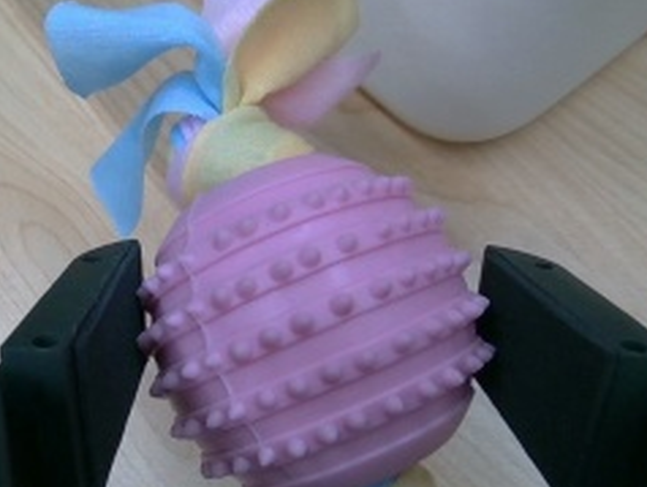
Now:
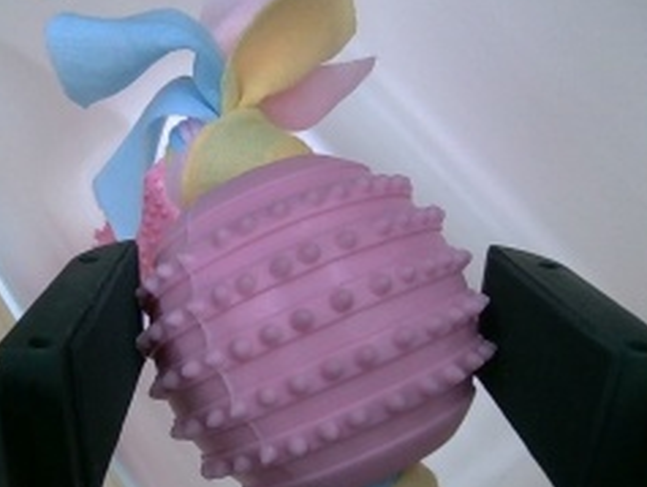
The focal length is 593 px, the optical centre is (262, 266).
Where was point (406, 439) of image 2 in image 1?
moved
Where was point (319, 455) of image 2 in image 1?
moved
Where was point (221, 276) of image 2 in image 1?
moved
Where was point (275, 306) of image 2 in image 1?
moved
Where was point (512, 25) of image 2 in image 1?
out of view
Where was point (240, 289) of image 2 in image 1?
moved
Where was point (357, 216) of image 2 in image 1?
moved
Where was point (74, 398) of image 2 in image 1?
on the gripper
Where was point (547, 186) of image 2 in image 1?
out of view
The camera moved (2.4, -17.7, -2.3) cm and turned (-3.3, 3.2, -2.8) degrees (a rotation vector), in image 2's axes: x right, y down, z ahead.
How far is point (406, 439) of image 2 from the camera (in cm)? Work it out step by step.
Match in image 1: it moved, so can't triangulate
Estimated depth ≈ 8.2 cm
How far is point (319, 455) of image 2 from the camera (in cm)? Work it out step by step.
Match in image 1: it moved, so can't triangulate
Estimated depth ≈ 8.1 cm
